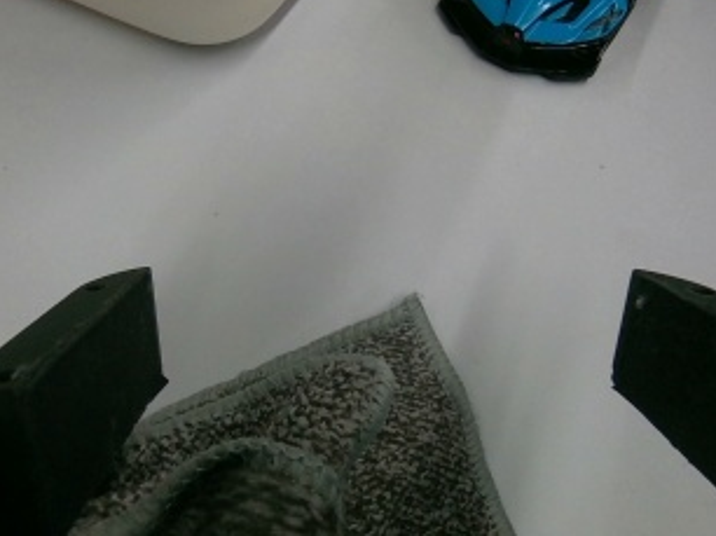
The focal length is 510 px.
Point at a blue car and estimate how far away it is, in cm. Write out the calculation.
Location: (539, 22)
Endpoints: (450, 26), (618, 26)
Apparent size = 618 - 450 = 168 px
Real size ≈ 6.2 cm
Depth = focal length * real size / apparent size = 510 * 6.2 / 168 = 18.8 cm
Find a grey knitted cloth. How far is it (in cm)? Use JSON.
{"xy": [326, 445], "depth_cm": 9.7}
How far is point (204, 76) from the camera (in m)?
0.193
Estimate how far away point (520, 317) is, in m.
0.159
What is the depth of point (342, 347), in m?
0.148
